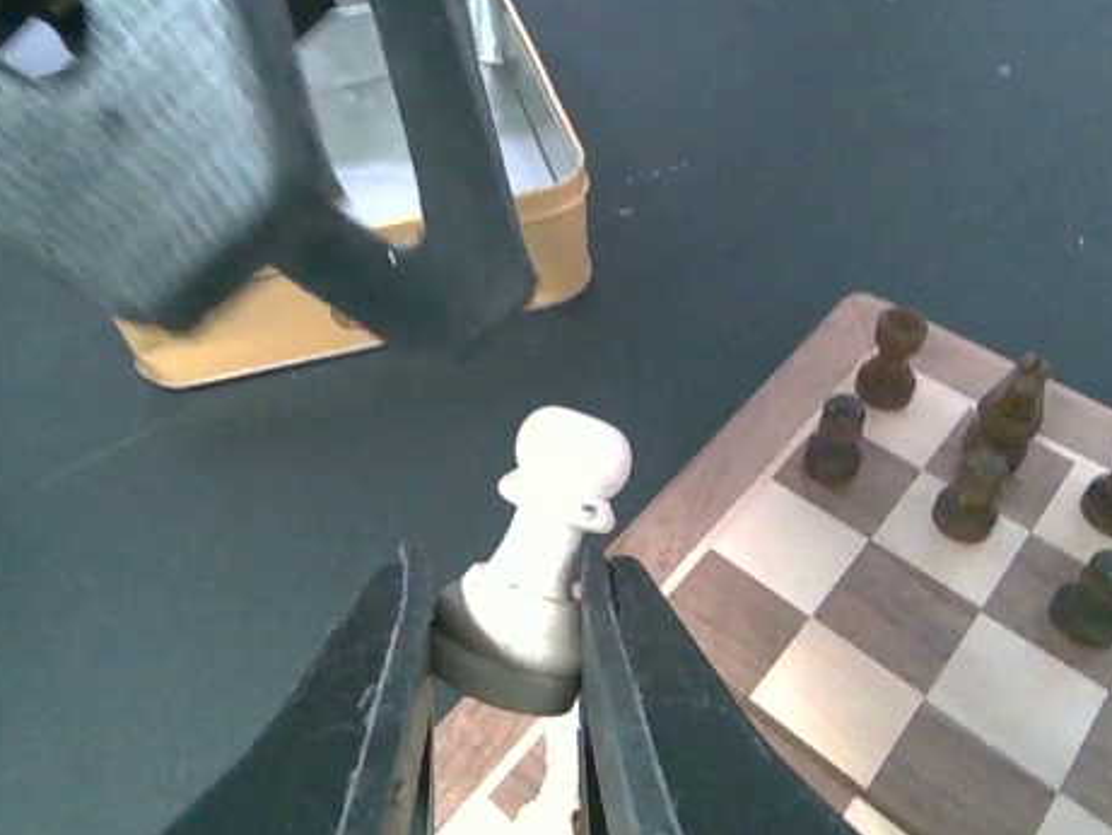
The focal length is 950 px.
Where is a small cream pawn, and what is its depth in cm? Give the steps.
Location: (510, 621)
Opposite edges: (493, 703), (563, 410)
Size in pixels = √((563 − 493)² + (703 − 410)²) = 301 px
Real size ≈ 2.7 cm
Distance from the camera = focal length × real size ÷ size in pixels = 950 × 2.7 ÷ 301 = 8.5 cm
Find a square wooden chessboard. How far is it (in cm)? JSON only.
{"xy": [896, 657], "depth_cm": 23.1}
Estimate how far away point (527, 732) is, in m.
0.229
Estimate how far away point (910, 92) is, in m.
0.441
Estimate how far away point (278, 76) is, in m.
0.059
